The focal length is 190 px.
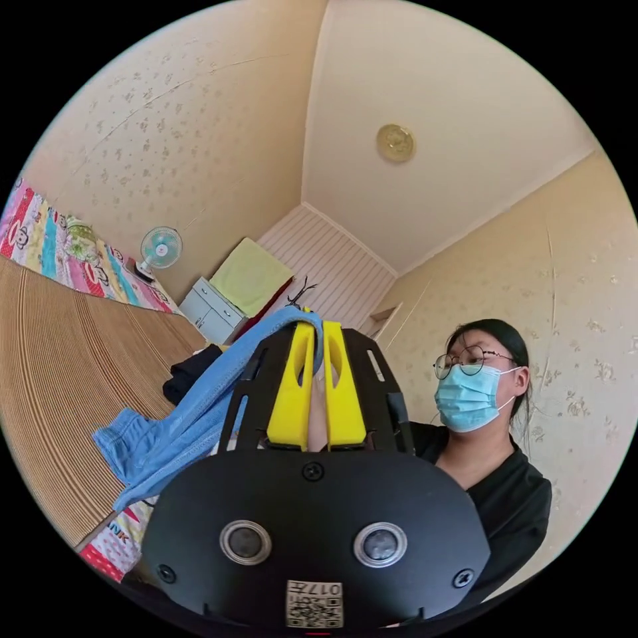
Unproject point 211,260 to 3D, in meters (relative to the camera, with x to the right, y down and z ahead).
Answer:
(-1.368, -0.808, 2.028)

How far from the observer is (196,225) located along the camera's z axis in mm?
1459

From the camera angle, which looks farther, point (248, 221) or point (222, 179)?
point (248, 221)

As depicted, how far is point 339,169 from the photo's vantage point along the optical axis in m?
1.772

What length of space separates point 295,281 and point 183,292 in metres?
1.507

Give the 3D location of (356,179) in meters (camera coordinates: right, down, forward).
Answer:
(0.411, -1.702, 1.775)

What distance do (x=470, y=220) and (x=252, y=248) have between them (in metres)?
2.521

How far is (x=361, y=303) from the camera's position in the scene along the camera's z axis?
8.945 feet

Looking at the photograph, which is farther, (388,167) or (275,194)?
(275,194)

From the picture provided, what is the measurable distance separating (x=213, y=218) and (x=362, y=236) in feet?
6.676

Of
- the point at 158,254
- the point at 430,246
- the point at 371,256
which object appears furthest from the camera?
the point at 371,256

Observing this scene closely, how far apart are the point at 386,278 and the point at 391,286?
0.151 meters

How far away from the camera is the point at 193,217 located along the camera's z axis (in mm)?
1364

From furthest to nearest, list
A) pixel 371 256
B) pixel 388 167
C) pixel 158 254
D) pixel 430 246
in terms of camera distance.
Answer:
pixel 371 256
pixel 430 246
pixel 388 167
pixel 158 254

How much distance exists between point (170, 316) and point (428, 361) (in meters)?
1.633

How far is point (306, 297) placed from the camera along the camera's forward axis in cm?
260.7

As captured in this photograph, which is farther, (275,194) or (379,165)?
(275,194)

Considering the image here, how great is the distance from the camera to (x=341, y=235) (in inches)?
109.00

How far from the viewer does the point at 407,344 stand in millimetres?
1294

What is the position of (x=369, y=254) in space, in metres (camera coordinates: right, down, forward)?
(0.762, -1.136, 2.808)

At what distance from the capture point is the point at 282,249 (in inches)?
103.30

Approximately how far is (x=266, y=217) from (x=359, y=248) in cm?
148.0

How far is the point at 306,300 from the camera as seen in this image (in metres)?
2.605
